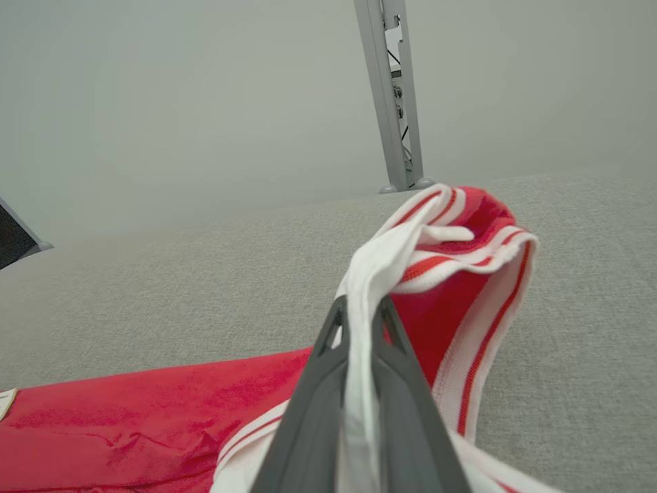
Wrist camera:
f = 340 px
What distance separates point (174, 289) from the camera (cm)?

Approx. 31.0cm

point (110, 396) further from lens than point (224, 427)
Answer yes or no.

Yes

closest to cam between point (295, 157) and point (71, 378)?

Point (71, 378)

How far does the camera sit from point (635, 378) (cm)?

Approx. 14.0cm

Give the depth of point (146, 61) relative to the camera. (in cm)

Approx. 62.5cm

